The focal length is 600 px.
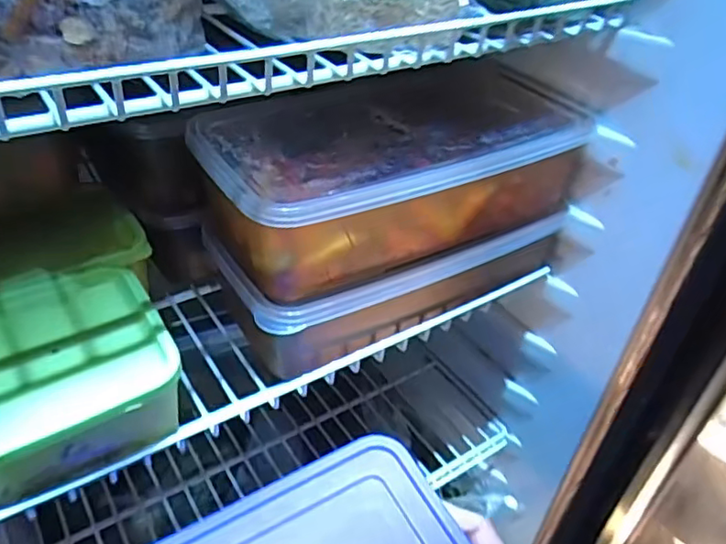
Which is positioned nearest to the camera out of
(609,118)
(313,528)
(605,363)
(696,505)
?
(313,528)

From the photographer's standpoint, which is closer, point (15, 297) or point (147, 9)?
point (147, 9)

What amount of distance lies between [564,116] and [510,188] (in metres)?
0.07

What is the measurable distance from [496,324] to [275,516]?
29.9 cm

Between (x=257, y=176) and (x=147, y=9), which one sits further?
(x=257, y=176)

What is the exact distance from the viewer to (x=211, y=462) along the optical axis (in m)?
0.58

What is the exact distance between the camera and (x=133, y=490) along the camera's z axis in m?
0.55

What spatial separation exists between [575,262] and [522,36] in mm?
214

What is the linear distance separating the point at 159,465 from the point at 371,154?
38.2cm

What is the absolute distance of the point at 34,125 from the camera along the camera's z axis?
8.57 inches

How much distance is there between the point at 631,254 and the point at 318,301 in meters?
0.24

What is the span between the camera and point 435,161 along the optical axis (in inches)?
14.01

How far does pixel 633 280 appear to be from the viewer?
0.46 m

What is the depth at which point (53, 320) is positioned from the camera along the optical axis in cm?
33.5

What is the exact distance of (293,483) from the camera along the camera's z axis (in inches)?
15.84

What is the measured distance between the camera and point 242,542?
368mm

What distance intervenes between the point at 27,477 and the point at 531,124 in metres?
0.36

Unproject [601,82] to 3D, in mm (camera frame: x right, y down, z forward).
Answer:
(166, -132, 421)

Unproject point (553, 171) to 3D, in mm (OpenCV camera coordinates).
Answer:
(133, -70, 423)

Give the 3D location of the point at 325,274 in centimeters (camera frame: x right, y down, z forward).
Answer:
(-2.1, 0.1, 34.6)

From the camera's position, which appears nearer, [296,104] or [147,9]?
[147,9]

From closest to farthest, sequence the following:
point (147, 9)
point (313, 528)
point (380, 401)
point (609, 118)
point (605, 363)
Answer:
point (147, 9), point (313, 528), point (609, 118), point (605, 363), point (380, 401)

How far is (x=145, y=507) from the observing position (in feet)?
1.77
